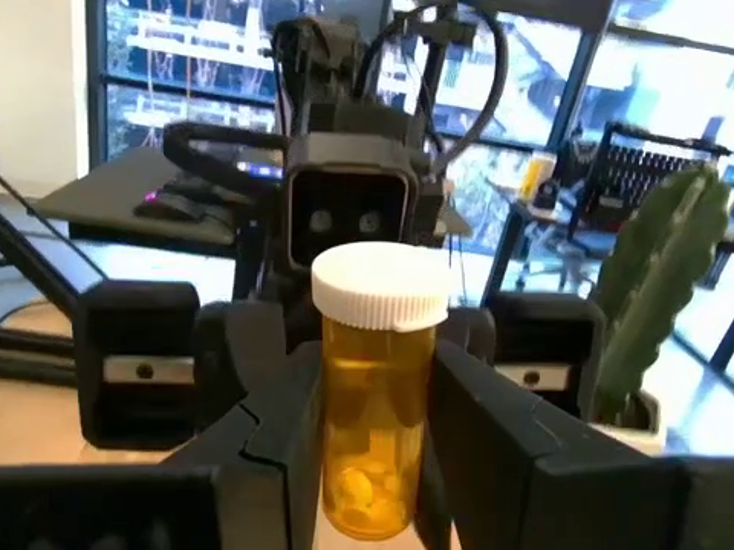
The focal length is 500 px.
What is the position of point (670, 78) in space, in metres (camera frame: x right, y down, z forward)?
(2.023, -1.315, 3.432)

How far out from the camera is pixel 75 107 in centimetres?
305.3

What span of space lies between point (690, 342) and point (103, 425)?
11.781ft

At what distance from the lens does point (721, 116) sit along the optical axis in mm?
3525

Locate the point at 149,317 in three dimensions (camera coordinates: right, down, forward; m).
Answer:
(-0.075, 0.014, 0.165)

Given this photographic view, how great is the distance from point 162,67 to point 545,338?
363.9 centimetres

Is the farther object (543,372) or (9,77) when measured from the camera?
(9,77)

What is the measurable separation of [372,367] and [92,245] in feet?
2.942

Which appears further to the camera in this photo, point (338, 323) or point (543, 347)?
point (543, 347)

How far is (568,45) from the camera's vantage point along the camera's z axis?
331.6 centimetres

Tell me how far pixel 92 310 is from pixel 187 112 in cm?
356.3

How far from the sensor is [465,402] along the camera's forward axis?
0.080 meters

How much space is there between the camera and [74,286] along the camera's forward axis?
49.4 cm

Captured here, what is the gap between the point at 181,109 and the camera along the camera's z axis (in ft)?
10.902

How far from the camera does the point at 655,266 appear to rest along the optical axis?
38.5 cm

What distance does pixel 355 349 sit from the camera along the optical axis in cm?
8.8

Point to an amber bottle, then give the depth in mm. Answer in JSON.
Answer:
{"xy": [378, 401], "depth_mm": 92}

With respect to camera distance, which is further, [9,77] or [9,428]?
[9,77]
